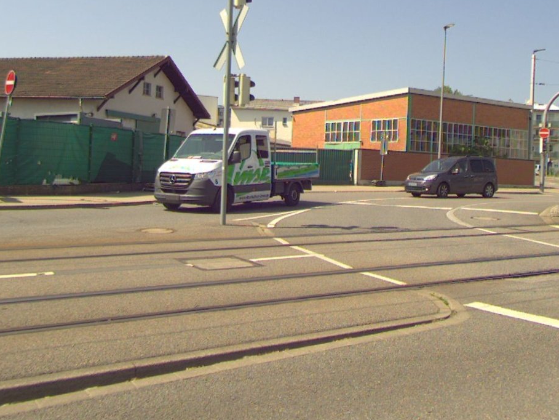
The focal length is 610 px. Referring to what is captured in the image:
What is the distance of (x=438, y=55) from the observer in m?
35.4

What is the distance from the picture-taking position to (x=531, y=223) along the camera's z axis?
14398 millimetres

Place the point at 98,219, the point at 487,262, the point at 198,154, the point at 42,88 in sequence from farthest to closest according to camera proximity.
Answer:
the point at 42,88 > the point at 198,154 > the point at 98,219 > the point at 487,262

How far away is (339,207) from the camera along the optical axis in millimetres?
17372

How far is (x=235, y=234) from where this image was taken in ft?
34.9

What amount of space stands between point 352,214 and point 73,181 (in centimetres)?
1018

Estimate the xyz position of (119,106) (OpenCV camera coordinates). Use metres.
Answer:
(-9.61, -5.97, 35.72)

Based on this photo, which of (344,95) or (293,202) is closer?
(293,202)

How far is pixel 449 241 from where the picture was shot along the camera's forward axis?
10.5 meters

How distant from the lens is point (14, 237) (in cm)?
922

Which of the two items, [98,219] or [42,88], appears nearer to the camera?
[98,219]

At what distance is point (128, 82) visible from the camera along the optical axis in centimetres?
3640

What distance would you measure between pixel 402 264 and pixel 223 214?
6528mm

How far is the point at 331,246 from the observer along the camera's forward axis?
31.1 feet

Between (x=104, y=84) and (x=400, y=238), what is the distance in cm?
2662

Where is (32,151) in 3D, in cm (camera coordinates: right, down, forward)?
(-733, -168, 1776)

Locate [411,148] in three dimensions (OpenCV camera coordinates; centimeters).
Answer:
(774, -350, 3553)

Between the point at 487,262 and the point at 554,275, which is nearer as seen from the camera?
the point at 554,275

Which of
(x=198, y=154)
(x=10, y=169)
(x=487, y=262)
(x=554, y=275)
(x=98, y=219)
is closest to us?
(x=554, y=275)

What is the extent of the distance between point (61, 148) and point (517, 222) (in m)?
13.1

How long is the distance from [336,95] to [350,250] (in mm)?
34804

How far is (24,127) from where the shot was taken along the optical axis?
691 inches

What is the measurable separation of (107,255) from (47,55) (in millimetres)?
37356
